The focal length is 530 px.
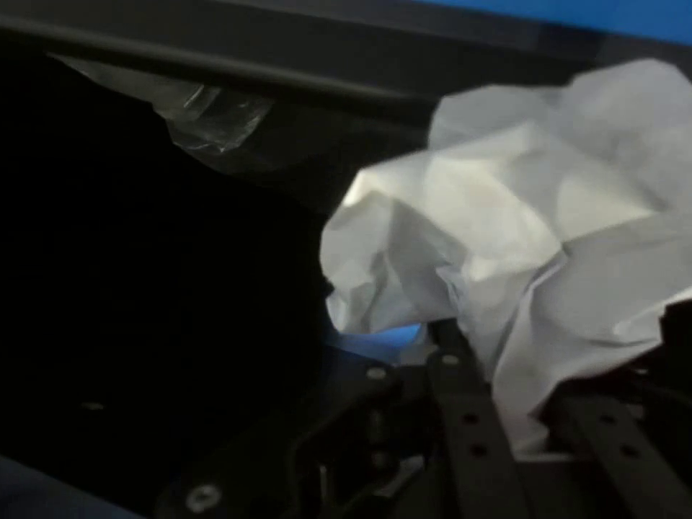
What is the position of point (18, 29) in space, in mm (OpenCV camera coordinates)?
(-95, -67, 158)

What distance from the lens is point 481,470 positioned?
0.081 metres

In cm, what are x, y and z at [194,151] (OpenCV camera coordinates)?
(-9.2, -6.6, 32.9)

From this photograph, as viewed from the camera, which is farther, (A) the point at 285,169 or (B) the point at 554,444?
(A) the point at 285,169

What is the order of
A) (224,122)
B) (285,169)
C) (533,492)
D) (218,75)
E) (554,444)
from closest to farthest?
(533,492) < (554,444) < (218,75) < (224,122) < (285,169)

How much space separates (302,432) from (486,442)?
34 mm

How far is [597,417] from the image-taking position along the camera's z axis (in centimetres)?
9.5

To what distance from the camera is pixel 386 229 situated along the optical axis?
13.2cm

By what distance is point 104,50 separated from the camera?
151 mm

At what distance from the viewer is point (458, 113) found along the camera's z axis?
121mm

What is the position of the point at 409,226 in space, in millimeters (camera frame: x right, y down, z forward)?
(16, -8, 130)

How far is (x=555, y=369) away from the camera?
11.8 centimetres

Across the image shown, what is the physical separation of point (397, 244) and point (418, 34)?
50mm

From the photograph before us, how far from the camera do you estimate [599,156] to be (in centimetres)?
11.4

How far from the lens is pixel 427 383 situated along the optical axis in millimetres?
115

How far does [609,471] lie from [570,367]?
36 millimetres

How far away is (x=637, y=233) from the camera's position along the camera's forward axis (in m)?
0.113

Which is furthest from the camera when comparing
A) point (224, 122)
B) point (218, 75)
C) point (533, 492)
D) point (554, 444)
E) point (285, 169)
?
point (285, 169)

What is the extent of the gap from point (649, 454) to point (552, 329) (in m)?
0.036

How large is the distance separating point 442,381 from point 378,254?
3.8 cm

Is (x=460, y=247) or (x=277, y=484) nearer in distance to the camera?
(x=277, y=484)

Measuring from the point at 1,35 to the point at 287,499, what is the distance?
162mm

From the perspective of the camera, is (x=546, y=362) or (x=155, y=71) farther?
(x=155, y=71)
